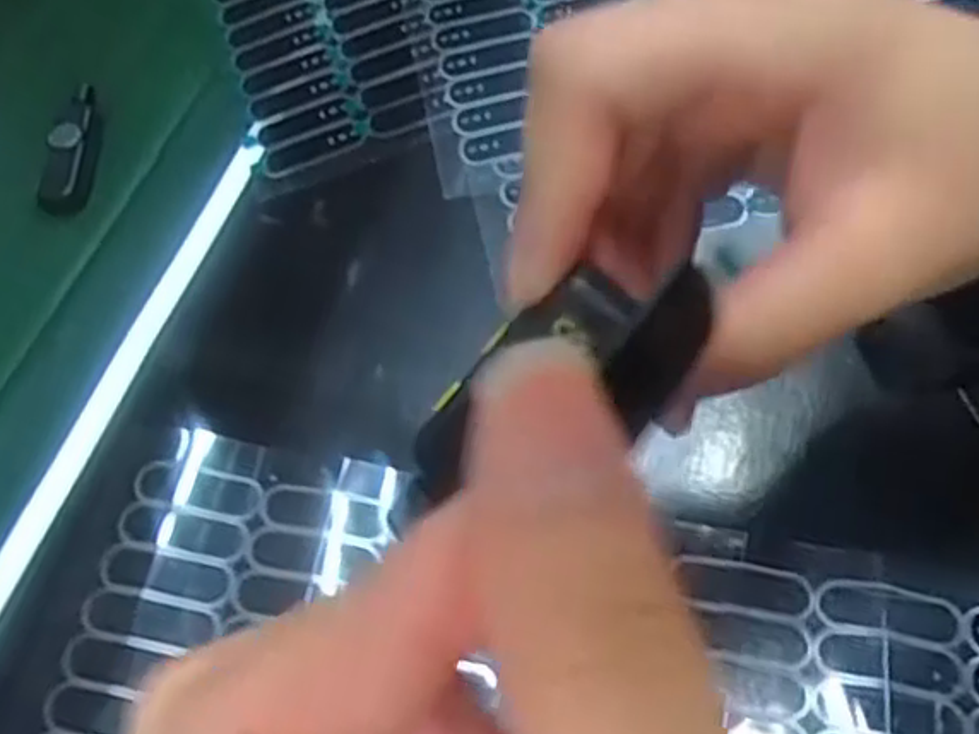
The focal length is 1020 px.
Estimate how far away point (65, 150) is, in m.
0.39
